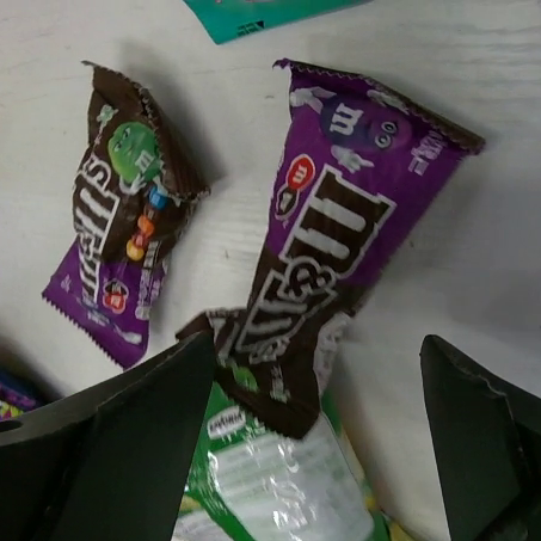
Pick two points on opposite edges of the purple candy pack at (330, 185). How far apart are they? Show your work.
Actual span ≈ 10.0 cm
Edges: (224, 359), (390, 88)
Span in pixels = √((390 - 224)² + (359 - 88)²) = 318 px
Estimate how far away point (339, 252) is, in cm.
13.8
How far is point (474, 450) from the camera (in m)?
0.098
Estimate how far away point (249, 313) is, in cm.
14.9
